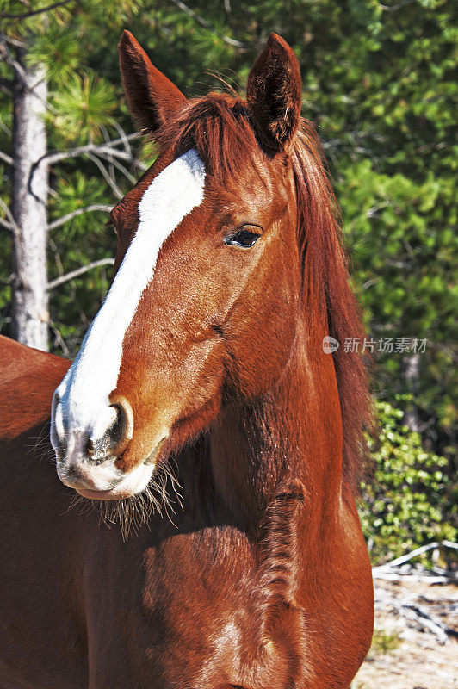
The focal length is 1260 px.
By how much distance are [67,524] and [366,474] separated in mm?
1084

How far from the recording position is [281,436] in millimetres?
3389

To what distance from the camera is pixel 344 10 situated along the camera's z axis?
488 inches

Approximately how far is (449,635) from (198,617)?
5227 mm

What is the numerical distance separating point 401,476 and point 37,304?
9.66 feet

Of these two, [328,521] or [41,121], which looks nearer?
[328,521]

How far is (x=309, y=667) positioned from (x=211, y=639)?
357 millimetres

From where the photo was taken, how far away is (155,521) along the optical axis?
3.55 metres

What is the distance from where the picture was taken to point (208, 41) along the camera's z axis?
10.2 metres

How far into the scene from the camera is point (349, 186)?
452 inches

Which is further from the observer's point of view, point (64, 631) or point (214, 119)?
point (64, 631)

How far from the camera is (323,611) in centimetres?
357

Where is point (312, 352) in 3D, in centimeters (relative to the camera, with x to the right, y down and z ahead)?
(23, 2, 352)

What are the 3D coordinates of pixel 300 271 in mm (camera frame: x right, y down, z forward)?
(200, -203, 3520)

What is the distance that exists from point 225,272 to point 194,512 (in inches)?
34.1

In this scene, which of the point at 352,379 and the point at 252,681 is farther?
the point at 352,379

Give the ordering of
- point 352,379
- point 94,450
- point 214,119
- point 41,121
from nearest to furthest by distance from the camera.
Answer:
point 94,450, point 214,119, point 352,379, point 41,121

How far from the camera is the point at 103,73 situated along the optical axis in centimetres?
1305

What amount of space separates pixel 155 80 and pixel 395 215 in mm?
8621

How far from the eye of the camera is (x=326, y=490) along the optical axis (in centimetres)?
362

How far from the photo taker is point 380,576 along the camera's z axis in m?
9.72

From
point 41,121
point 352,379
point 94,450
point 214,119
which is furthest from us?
point 41,121

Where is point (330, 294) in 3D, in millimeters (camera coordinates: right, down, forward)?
(296, -147, 3691)
